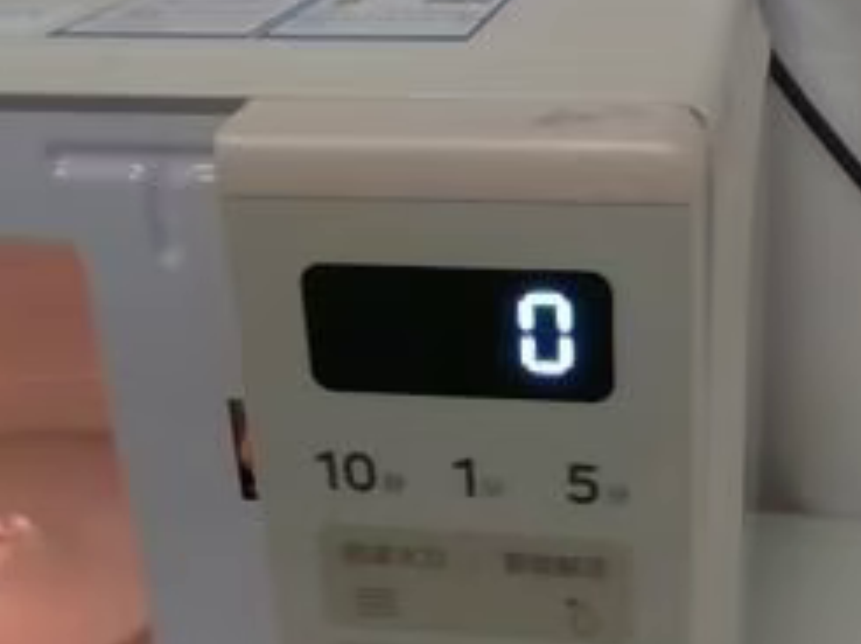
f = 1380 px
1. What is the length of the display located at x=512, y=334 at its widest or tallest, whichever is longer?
52 millimeters
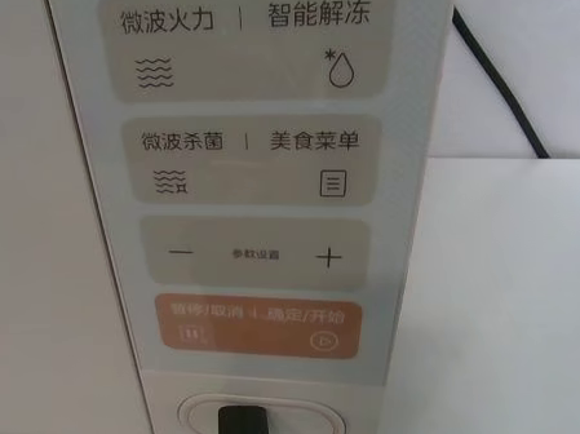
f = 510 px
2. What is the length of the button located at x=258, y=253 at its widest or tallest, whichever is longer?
58 millimeters
